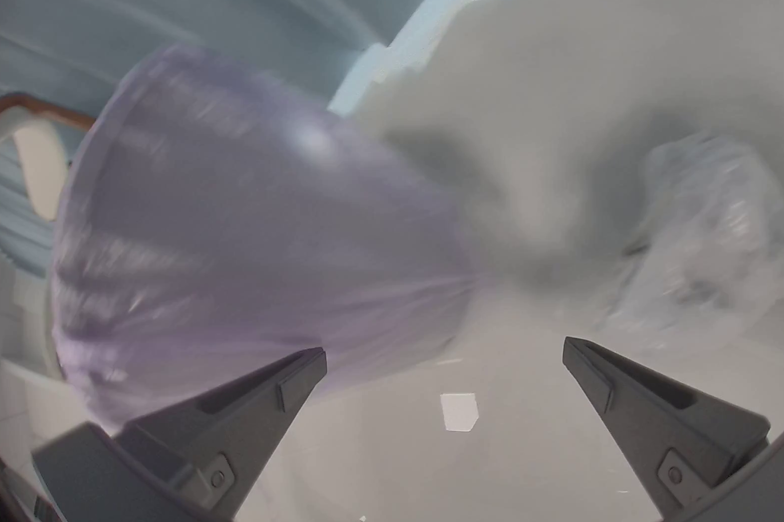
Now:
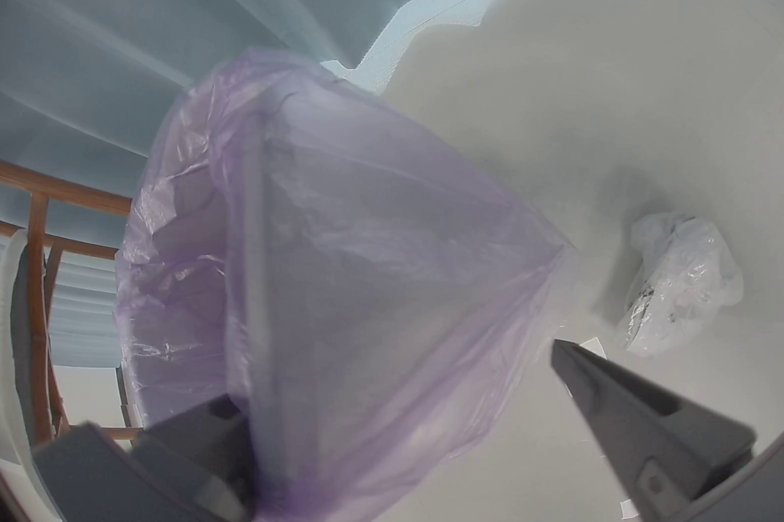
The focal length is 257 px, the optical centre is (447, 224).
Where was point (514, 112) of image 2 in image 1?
[524, 62]
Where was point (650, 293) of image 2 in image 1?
[643, 248]
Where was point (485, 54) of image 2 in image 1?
[504, 14]
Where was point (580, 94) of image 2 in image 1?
[598, 34]
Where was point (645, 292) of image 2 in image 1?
[636, 247]
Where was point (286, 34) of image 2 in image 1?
[332, 21]
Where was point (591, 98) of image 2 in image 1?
[610, 36]
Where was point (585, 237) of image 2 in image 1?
[589, 190]
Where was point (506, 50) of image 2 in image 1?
[526, 6]
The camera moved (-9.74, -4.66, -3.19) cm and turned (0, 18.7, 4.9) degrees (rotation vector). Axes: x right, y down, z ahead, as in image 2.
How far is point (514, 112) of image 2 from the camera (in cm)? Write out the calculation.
Same point in image 1: (524, 62)
Lens distortion: too large to triangulate
Estimated depth ≈ 29.6 cm
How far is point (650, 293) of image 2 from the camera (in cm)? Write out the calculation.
Same point in image 1: (643, 248)
Lens distortion: too large to triangulate
Estimated depth ≈ 15.9 cm
